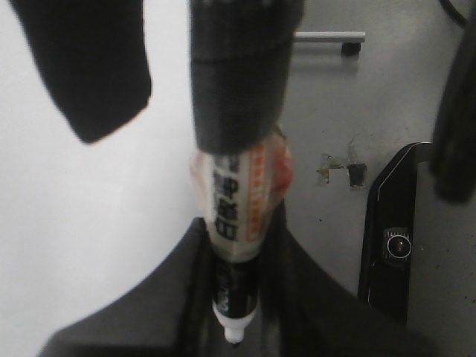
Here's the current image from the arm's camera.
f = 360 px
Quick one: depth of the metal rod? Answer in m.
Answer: 1.044
